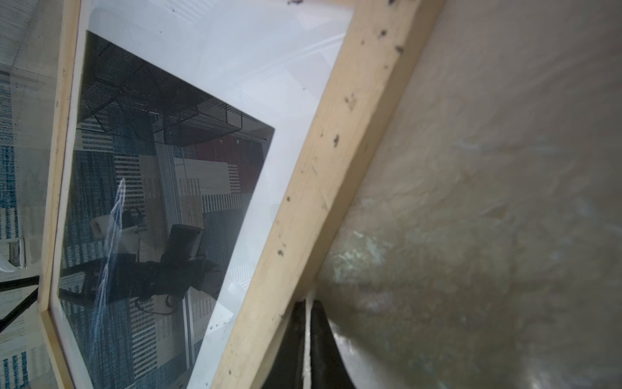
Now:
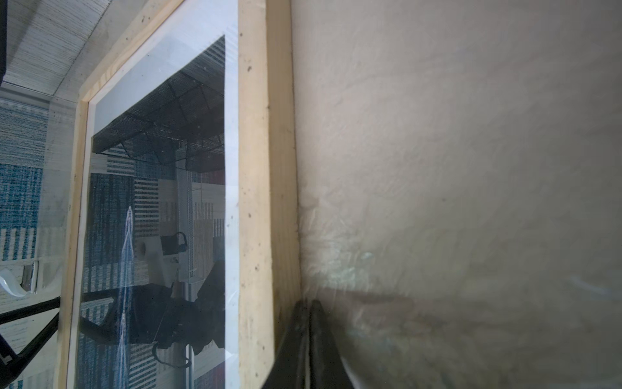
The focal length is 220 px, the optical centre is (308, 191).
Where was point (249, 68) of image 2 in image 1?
moved
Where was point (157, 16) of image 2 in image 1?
out of view
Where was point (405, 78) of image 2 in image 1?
out of view
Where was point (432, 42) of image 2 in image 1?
out of view
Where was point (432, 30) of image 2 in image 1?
out of view
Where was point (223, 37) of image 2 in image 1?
out of view
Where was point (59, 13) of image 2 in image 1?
out of view
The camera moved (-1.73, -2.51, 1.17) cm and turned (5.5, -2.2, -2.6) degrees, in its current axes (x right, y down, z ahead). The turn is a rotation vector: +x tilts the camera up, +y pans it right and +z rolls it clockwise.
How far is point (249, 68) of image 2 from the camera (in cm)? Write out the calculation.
In image 1: it moved, so can't triangulate
Estimated depth: about 10.7 cm
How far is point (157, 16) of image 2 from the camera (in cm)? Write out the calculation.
In image 1: out of view, so can't triangulate
Estimated depth: about 18.1 cm
